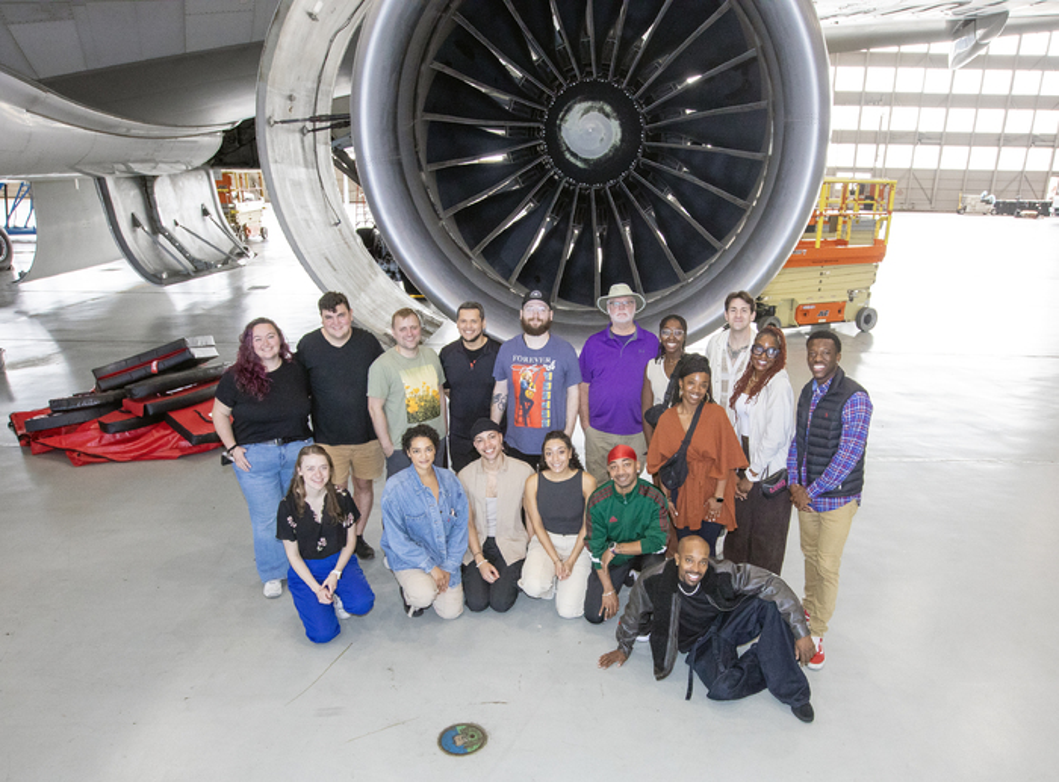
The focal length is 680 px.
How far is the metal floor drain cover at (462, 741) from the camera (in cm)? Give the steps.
Edge pixels: (437, 743), (487, 734)
Physical size ~ 16.4 cm
Size in the image = sqrt((487 - 437)**2 + (743 - 734)**2) = 51 px
Depth = focal length * physical size / size in the image = 680 * 16.4 / 51 = 218.7 cm
